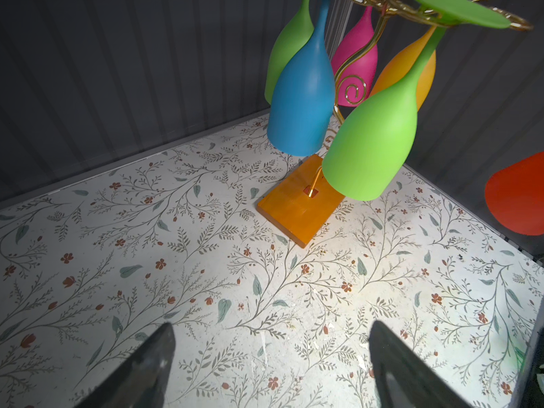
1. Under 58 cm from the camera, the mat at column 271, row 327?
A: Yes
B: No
A: Yes
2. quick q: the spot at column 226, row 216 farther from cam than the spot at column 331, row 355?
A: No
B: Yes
B: Yes
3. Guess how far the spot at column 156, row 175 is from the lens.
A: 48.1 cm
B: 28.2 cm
A: 48.1 cm
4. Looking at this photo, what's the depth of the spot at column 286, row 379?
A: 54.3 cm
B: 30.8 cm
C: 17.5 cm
B: 30.8 cm
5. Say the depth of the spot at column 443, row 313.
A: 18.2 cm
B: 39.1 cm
B: 39.1 cm
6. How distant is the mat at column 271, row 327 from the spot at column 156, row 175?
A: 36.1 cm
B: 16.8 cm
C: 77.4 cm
A: 36.1 cm
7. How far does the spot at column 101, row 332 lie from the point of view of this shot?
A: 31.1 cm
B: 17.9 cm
A: 31.1 cm
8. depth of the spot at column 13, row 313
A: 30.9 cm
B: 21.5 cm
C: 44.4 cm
A: 30.9 cm
